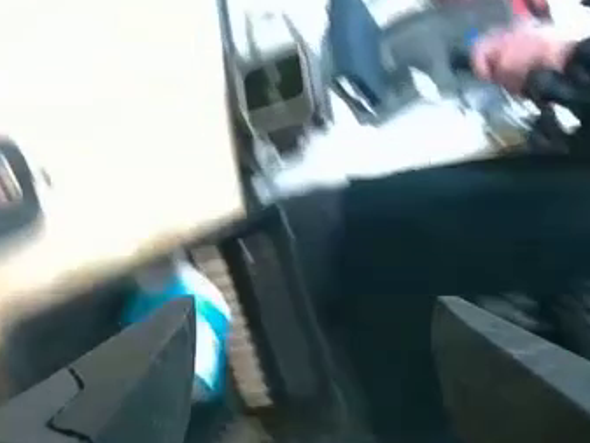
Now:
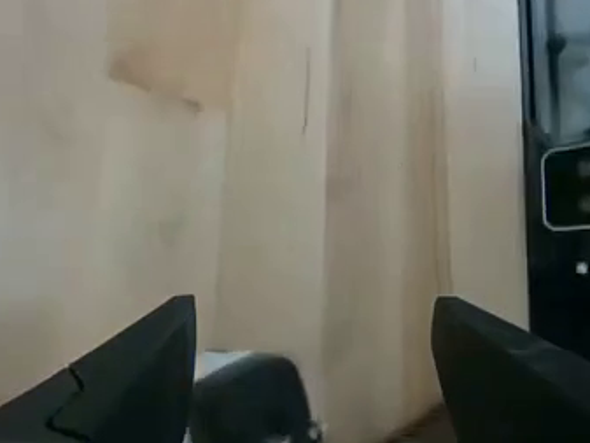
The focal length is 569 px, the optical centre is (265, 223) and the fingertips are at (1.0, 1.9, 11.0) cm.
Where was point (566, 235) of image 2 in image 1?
[262, 131]
